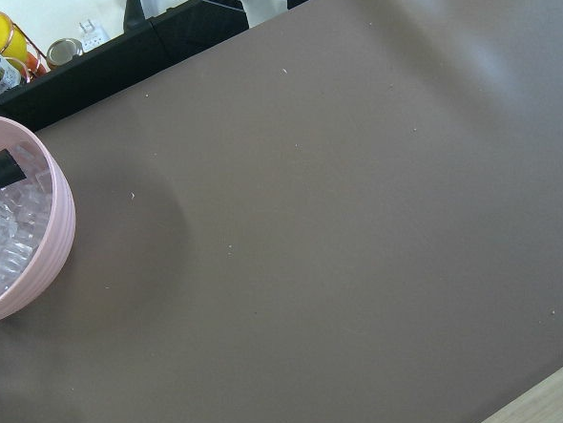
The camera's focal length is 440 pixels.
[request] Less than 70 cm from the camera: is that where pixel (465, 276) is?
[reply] Yes
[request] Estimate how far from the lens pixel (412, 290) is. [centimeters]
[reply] 41.0 cm
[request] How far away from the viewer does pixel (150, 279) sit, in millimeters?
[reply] 441 mm
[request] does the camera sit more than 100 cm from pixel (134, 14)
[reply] No
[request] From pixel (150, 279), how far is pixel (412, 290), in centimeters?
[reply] 25.4 cm
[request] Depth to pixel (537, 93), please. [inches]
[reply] 18.2 in
